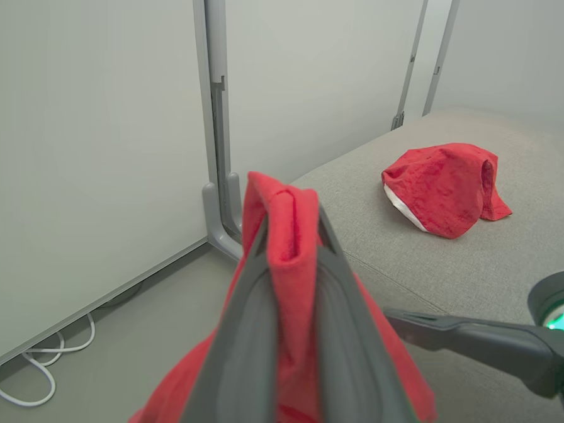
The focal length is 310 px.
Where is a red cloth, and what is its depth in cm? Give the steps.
Location: (441, 176)
Endpoints: (433, 146), (457, 236)
Size in the image = sqrt((457 - 433)^2 + (236 - 146)^2) = 93 px
True size: about 14.1 cm
Depth = focal length * true size / size in the image = 310 * 14.1 / 93 = 47.0 cm
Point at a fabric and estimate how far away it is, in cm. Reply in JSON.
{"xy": [469, 276], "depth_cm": 40.7}
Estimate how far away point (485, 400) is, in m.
0.352
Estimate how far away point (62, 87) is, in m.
0.476
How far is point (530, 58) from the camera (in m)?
1.095
